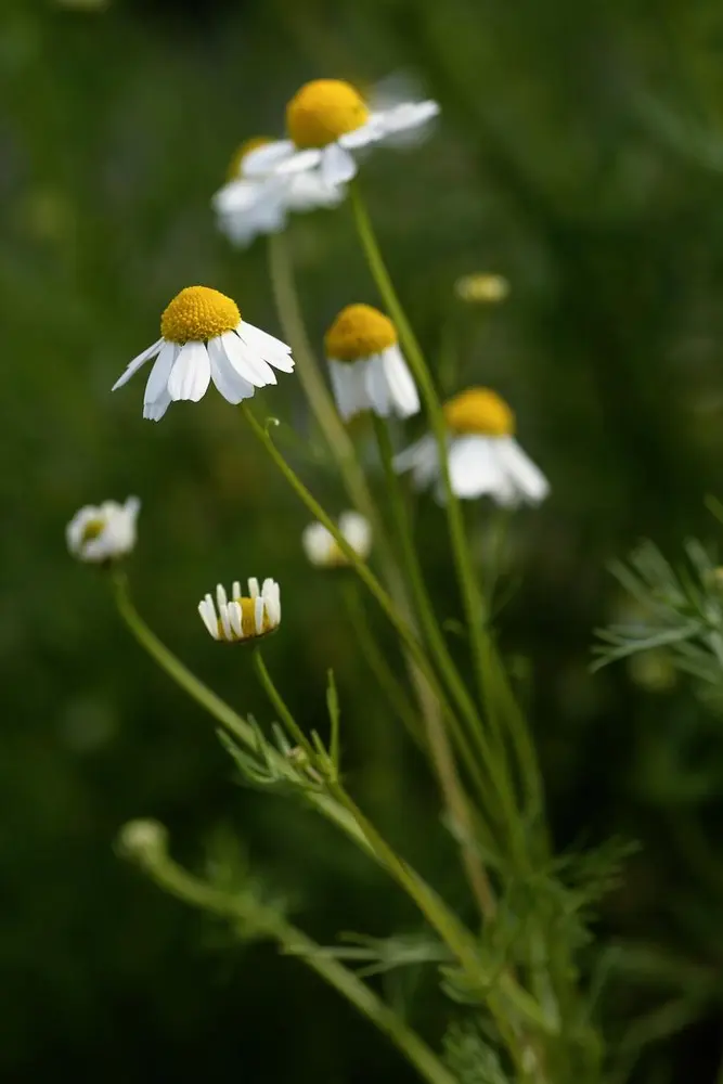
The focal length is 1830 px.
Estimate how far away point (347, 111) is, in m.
0.234
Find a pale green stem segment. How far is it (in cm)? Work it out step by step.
Position in the image: (452, 505)
Edge pixels: (354, 180), (533, 809)
Size in pixels = √((533 − 354)² + (809 − 180)²) = 654 px
Real size ≈ 7.7 cm
Distance = focal length × real size / size in pixels = 1830 × 7.7 / 654 = 21.5 cm
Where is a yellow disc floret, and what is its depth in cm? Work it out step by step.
Position in the image: (324, 113)
Edge pixels: (286, 127), (362, 98)
Size in pixels = √((362 − 286)² + (127 − 98)²) = 81 px
Real size ≈ 1.0 cm
Distance = focal length × real size / size in pixels = 1830 × 1.0 / 81 = 22.6 cm
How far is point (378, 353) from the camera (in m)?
0.221
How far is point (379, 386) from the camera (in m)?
0.220
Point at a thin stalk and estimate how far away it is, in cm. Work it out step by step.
Position in the image: (364, 579)
Edge pixels: (244, 403), (485, 787)
Size in pixels = √((485 − 244)² + (787 − 403)²) = 453 px
Real size ≈ 5.0 cm
Distance = focal length × real size / size in pixels = 1830 × 5.0 / 453 = 20.2 cm
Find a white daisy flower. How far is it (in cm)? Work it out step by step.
Position in the image: (332, 131)
Edge pixels: (247, 159), (436, 103)
Size in pixels = √((436 − 247)² + (159 − 103)²) = 197 px
Real size ≈ 2.5 cm
Distance = focal length × real size / size in pixels = 1830 × 2.5 / 197 = 23.2 cm
